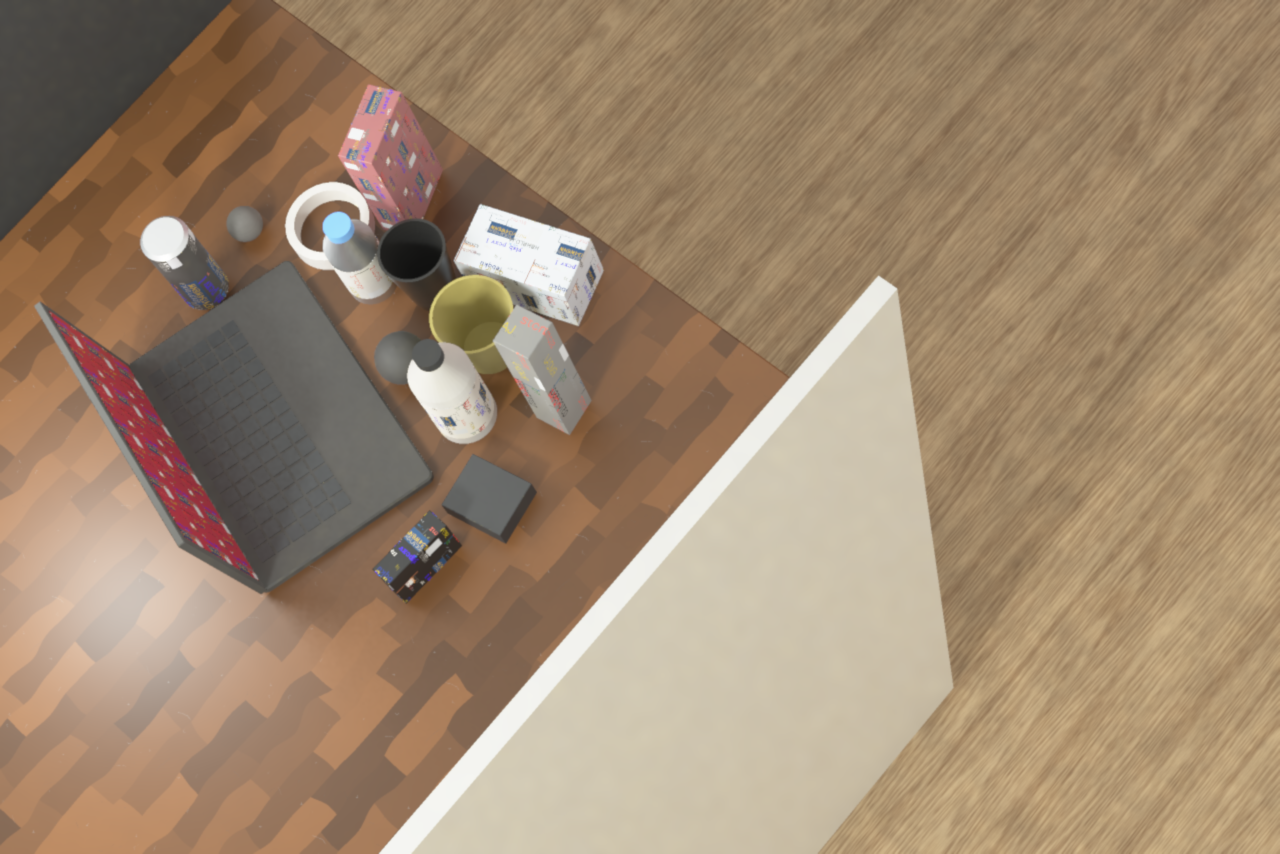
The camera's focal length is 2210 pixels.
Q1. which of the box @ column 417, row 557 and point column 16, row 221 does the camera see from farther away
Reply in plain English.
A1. Point column 16, row 221 is deeper.

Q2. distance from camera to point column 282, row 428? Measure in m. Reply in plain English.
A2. It's roughly 2.35 m from the lens.

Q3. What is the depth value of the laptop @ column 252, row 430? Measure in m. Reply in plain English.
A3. 2.35 m, roughly.

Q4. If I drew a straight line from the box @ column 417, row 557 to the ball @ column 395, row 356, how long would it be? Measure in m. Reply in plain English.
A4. Around 0.23 m, point to point.

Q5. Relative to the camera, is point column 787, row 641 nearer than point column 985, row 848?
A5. yes

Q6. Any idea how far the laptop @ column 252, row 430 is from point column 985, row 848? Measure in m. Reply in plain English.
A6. Looks like 1.22 m.

